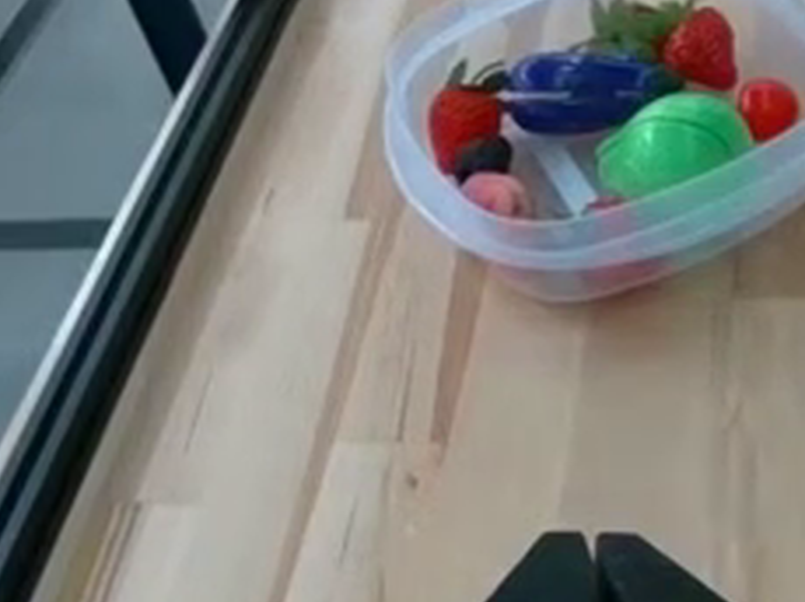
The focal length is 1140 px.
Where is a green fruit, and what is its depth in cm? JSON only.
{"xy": [687, 134], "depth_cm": 41.4}
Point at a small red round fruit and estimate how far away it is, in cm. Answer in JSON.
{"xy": [764, 99], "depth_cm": 44.4}
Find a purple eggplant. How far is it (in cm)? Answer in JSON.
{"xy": [579, 92], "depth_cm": 46.7}
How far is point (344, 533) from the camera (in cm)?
39.0
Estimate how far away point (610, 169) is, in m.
0.435
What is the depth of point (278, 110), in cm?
55.4
